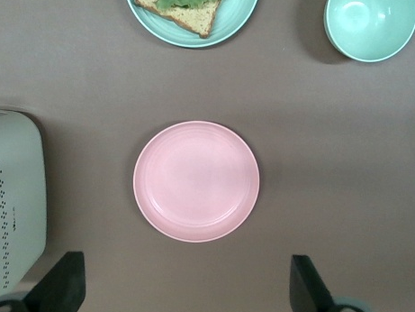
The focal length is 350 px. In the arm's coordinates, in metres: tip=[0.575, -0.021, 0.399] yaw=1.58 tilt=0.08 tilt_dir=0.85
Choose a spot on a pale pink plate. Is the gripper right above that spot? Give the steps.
Pale pink plate: pixel (196, 181)
Spot straight below the gripper: (189, 146)
Error right in the picture ≈ 0.010 m
Error up in the picture ≈ -0.059 m
Picture right, in the arm's axes = (cos(yaw), sin(yaw)) = (cos(1.58), sin(1.58)) = (-0.009, 1.000)
Picture up, in the arm's axes = (-sin(yaw), cos(yaw)) = (-1.000, -0.009)
Move = error right × picture right + error up × picture up = 0.010 × (-0.009, 1.000) + (-0.059) × (-1.000, -0.009) = (0.059, 0.011) m
Goal = tip + move = (0.575, -0.021) + (0.059, 0.011) = (0.634, -0.010) m
Length of the move = √(0.059² + 0.011²) = 0.060 m
Lined up (within 0.02 m)? 0.060 ≥ 0.02, so no
